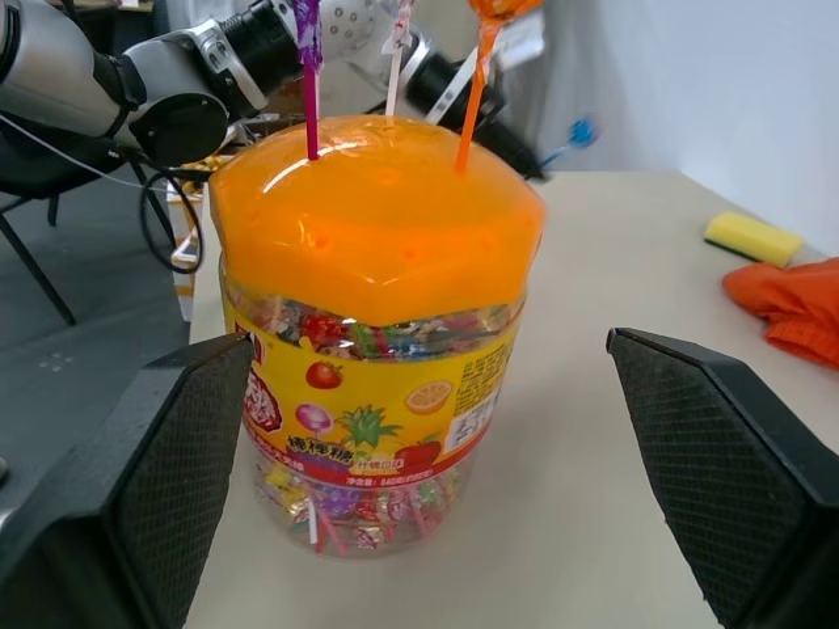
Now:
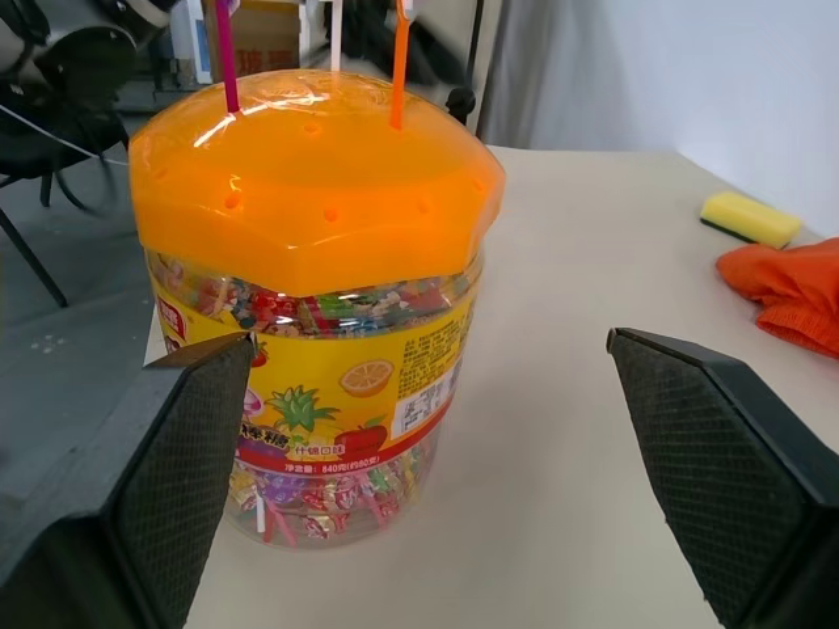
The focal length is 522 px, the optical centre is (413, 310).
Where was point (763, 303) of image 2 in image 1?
[770, 319]
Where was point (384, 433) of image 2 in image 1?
[439, 447]
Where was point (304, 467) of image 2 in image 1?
[365, 480]
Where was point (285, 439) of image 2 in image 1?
[349, 455]
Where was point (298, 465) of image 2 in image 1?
[359, 479]
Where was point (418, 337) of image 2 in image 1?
[476, 359]
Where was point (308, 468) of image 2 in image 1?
[368, 481]
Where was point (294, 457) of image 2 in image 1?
[356, 472]
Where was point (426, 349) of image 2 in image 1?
[481, 370]
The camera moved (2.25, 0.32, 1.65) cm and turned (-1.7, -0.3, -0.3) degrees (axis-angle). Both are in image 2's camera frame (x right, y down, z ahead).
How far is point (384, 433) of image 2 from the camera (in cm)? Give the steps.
Same point in image 1: (439, 447)
Lens distortion: small
Without the rotation = (439, 447) rotated by (1.7, 0.3, 0.3) degrees = (441, 431)
Disparity in x = 441 - 384 = 57 px
Pixels from centre = 441 - 413 = 28 px
Depth = (focal length × move right - pixels from centre × move ahead) / disparity = (522 × 2.25 - 28 × 1.65) / 57 = (1174.5 - 46.2) / 57 = 1128.3 / 57 = 19.8 cm
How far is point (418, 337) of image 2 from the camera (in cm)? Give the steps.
Same point in image 1: (476, 359)
Lens distortion: small
Without the rotation = (476, 359) rotated by (1.7, 0.3, 0.3) degrees = (478, 344)
Disparity in x = 478 - 418 = 60 px
Pixels from centre = 478 - 413 = 65 px
Depth = (focal length × move right - pixels from centre × move ahead) / disparity = (522 × 2.25 - 65 × 1.65) / 60 = (1174.5 - 107.25) / 60 = 1067.25 / 60 = 17.8 cm
